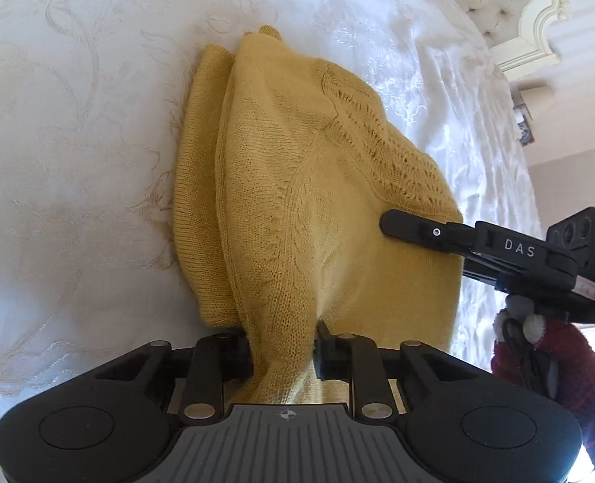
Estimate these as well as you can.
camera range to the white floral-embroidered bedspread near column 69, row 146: 8.7 centimeters
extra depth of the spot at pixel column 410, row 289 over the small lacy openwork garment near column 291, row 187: 4.9 centimeters
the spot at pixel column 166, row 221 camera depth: 11.3 centimeters
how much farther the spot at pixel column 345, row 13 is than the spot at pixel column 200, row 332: 12.4 centimeters
